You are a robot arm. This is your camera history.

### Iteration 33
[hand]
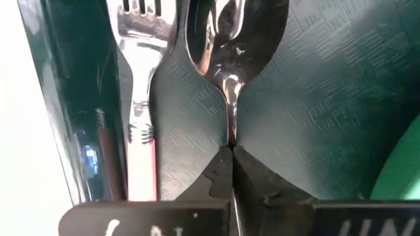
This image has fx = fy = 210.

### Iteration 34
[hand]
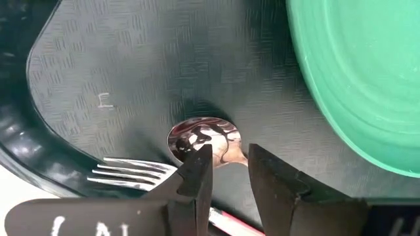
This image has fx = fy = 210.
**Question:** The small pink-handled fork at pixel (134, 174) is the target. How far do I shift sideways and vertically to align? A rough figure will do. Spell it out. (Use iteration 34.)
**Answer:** sixty-four millimetres to the left / thirty-one millimetres down

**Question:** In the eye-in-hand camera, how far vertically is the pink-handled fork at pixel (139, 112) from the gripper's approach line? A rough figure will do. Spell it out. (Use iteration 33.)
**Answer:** twenty-three millimetres up

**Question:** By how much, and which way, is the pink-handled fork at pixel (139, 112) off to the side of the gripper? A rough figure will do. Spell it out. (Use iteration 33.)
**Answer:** forty-six millimetres to the left

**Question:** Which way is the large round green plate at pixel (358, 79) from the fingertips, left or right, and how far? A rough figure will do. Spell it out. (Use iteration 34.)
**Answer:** eighty-seven millimetres to the right

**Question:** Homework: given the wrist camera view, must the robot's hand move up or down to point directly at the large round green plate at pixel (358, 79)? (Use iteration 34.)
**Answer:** up

